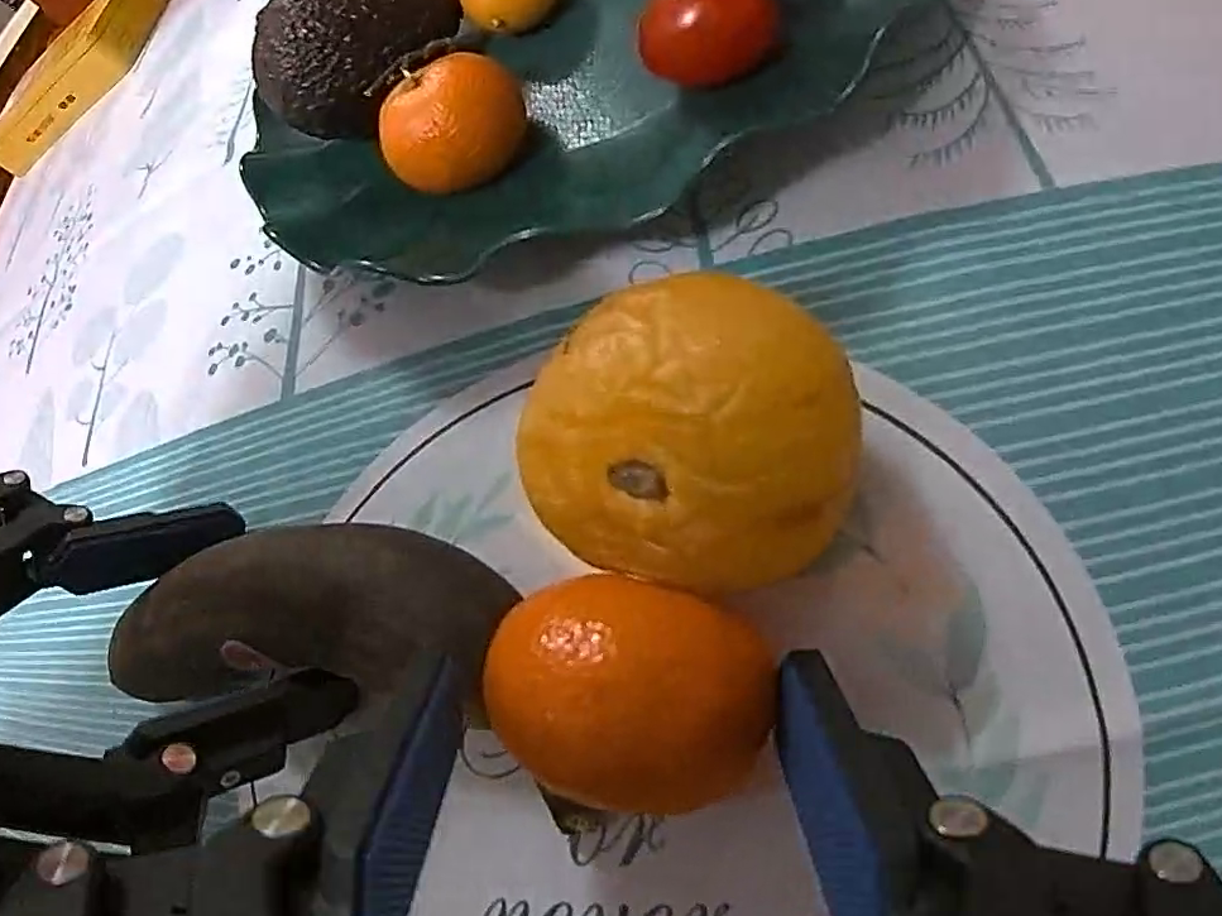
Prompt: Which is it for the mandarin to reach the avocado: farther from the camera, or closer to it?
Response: farther

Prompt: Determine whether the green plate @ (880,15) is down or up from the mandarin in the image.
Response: up

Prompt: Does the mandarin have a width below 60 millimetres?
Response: Yes

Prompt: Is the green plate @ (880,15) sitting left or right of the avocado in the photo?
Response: right

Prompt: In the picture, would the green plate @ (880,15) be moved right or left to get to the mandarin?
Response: left

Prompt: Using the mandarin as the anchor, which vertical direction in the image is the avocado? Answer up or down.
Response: up

